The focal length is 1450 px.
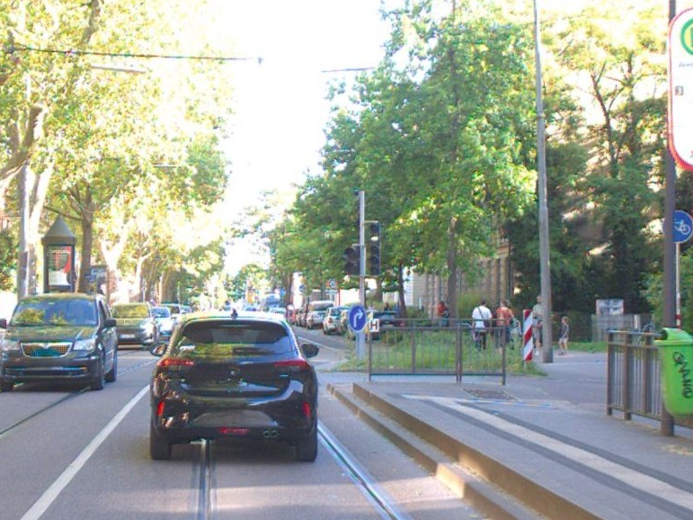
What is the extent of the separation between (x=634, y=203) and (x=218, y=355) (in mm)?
43700

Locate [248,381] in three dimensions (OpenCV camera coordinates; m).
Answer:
(-0.94, 1.12, 13.87)

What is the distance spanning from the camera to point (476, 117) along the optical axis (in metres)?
49.1

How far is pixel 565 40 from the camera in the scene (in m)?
60.8

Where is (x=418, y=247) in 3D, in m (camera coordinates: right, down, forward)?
(2.56, -0.41, 52.19)

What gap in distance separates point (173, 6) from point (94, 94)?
12.4 feet

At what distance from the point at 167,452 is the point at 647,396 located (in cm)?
539

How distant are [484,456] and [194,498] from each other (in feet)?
8.07

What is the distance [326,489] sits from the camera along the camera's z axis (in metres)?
12.2

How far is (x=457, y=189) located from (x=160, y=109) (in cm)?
1022

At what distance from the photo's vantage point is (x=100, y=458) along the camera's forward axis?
14.4m

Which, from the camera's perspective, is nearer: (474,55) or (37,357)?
(37,357)

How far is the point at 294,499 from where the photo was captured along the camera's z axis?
1162cm

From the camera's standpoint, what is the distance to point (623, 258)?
60912mm

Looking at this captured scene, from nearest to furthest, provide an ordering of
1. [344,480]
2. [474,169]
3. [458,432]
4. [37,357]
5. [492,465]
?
[492,465] → [344,480] → [458,432] → [37,357] → [474,169]

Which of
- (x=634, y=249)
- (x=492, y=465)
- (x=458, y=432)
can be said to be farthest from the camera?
(x=634, y=249)

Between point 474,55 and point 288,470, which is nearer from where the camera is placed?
point 288,470

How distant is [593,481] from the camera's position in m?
10.0

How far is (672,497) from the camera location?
30.5ft

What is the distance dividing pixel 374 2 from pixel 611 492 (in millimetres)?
41200

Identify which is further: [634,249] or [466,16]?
[634,249]

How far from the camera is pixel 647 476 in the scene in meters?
10.5

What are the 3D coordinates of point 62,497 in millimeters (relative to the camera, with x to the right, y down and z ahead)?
(-2236, 1782, 11265)
